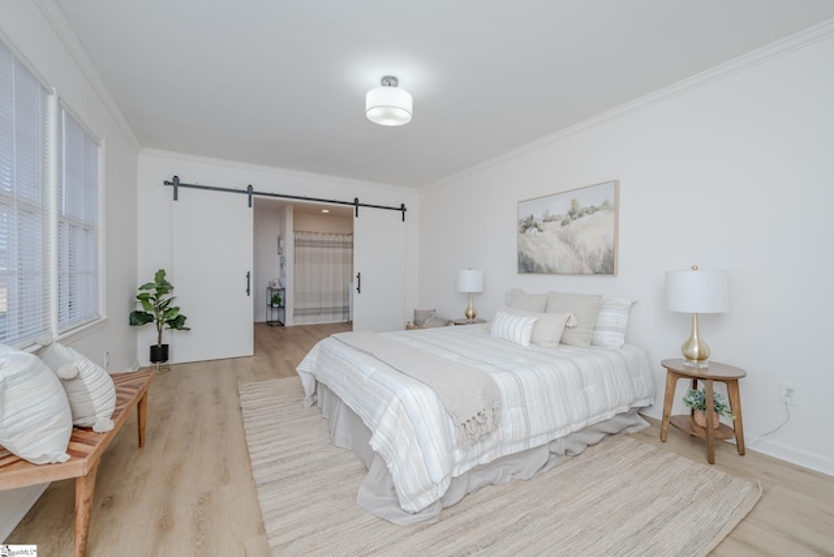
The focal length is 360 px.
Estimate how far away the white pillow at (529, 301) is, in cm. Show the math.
Opposite edges: (507, 297), (546, 304)
Real size ≈ 39.2 cm
Size in pixels = √((546 - 507)² + (304 - 297)²) = 40 px
Distance = focal length · real size / size in pixels = 360 · 39.2 / 40 = 352.8 cm
